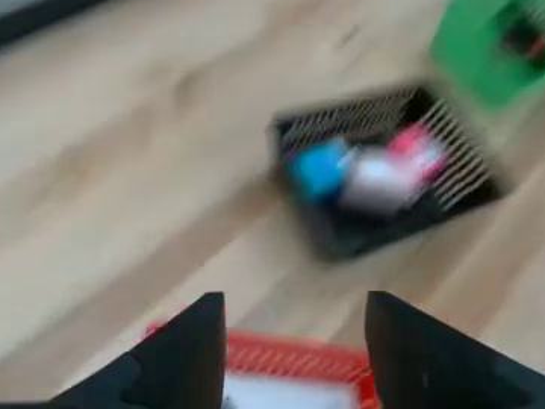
From where the picture was taken, the green basket seen at column 510, row 34 is about 46 cm away.
Looking through the camera, point column 0, row 85 is about 36 cm away.
The Euclidean distance from the green basket seen at column 510, row 34 to point column 491, row 62 measures 4 cm.
